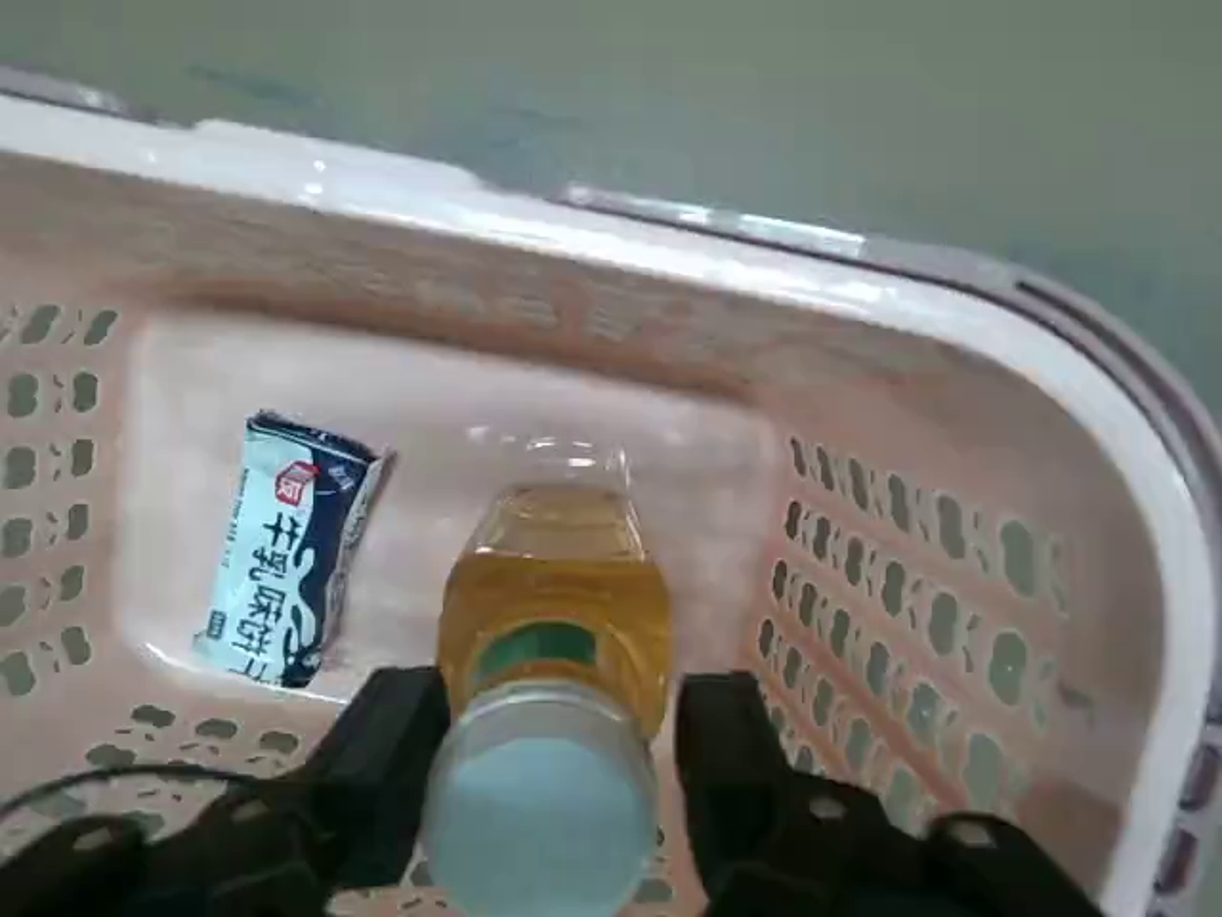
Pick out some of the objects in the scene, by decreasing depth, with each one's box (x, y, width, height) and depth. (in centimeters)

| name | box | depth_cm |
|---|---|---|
| blue white snack packet | [195, 411, 193, 277] | 24.9 |
| pink plastic basket | [0, 99, 1222, 816] | 16.1 |

